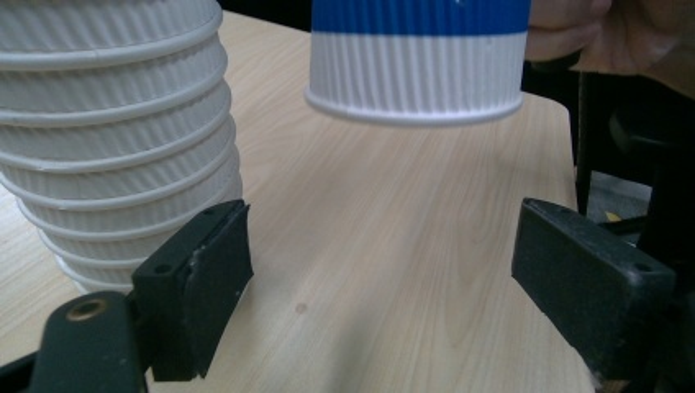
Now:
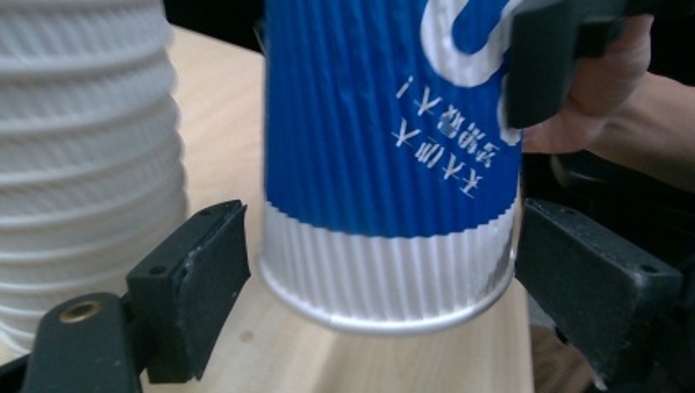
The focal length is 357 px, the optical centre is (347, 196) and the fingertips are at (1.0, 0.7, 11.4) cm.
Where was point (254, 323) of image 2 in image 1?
[308, 294]
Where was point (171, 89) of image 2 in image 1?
[223, 69]
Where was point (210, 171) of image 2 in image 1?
[258, 149]
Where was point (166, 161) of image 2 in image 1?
[220, 140]
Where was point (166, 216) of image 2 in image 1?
[222, 193]
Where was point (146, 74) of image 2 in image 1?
[201, 56]
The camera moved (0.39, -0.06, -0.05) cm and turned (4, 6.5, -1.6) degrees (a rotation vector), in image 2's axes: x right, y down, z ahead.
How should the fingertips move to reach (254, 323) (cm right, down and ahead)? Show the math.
Same point in image 1: (308, 294)
Lens distortion: small
Corrected for the turn = (308, 294) rotated by (-4, -6.5, 1.6) degrees = (262, 322)
Disparity in x = 262 - 254 = 8 px, too small to triangulate
Depth: about 19.1 cm
Right of the camera = (x - centre x) * depth / focal length = (254 - 347) * 19.1 / 357 = -5.0 cm
Down from the camera = (y - centre y) * depth / focal length = (323 - 196) * 19.1 / 357 = 6.8 cm
Offset = (right, down, depth) - fingertips = (-5.0, 6.8, 19.1) - (1.0, 0.7, 11.4) = (-6.0, 6.1, 7.7) cm
Between the fingers? no
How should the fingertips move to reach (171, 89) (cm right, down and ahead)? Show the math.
Same point in image 1: (223, 69)
Lens distortion: small, but the parallax is too slight for a reliable depth
Depth: about 11.9 cm
Right of the camera = (x - centre x) * depth / focal length = (171 - 347) * 11.9 / 357 = -5.9 cm
Down from the camera = (y - centre y) * depth / focal length = (89 - 196) * 11.9 / 357 = -3.6 cm
Offset = (right, down, depth) - fingertips = (-5.9, -3.6, 11.9) - (1.0, 0.7, 11.4) = (-6.9, -4.3, 0.5) cm
Between the fingers? no
